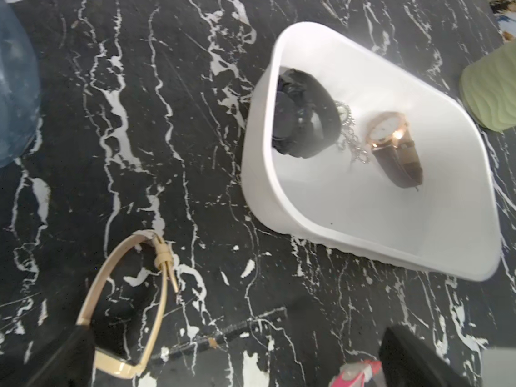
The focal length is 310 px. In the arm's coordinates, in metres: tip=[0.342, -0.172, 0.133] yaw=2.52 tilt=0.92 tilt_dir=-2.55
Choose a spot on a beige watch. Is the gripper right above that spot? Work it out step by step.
Beige watch: at (389, 138)
Going straight down, the gripper lands at: (162, 317)
Offset right in the picture ≈ 0.206 m
Offset up in the picture ≈ 0.149 m
Picture right, in the arm's axes = (cos(yaw), sin(yaw)) = (cos(2.52), sin(2.52)) = (-0.813, 0.582)
Picture up, in the arm's axes = (-sin(yaw), cos(yaw)) = (-0.582, -0.813)
Move = offset right × picture right + offset up × picture up = 0.206 × (-0.813, 0.582) + 0.149 × (-0.582, -0.813) = (-0.254, -0.001) m
Goal = tip + move = (0.342, -0.172) + (-0.254, -0.001) = (0.088, -0.173) m
Distance to move = √((-0.254)² + (-0.001)²) = 0.254 m
Lined up (within 0.02 m)? 0.254 ≥ 0.02, so no
